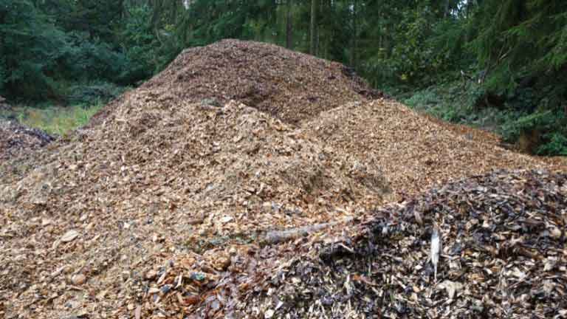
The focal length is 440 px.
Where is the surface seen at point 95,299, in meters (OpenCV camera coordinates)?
(-1.05, 0.78, 2.48)

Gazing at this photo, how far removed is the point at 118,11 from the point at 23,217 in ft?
62.5

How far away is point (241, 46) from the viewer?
8680 mm

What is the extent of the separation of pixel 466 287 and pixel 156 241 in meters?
1.90

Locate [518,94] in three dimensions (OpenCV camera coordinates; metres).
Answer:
(4.38, -1.20, 8.24)

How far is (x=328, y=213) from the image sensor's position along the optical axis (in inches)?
130

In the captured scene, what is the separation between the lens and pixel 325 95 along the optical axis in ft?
24.3

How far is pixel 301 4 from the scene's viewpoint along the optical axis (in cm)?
1327

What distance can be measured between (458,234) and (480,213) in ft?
0.61

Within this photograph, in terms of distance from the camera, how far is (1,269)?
2857 mm

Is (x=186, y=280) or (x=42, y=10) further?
(x=42, y=10)

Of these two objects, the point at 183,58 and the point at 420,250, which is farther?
the point at 183,58

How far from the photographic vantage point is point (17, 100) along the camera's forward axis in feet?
46.4

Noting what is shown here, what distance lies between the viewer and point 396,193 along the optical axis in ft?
13.9

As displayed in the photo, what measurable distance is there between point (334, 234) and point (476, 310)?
2.64 ft

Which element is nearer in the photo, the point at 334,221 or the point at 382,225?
the point at 382,225

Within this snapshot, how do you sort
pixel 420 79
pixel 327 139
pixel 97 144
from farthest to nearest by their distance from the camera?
pixel 420 79
pixel 327 139
pixel 97 144

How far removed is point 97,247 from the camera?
3047mm

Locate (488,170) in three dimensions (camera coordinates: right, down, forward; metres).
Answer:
(2.37, 0.12, 5.12)

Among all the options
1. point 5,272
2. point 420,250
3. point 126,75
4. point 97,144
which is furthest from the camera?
point 126,75

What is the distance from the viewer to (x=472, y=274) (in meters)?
1.97

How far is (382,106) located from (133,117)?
3.56 metres

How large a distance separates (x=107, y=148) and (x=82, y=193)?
0.87m
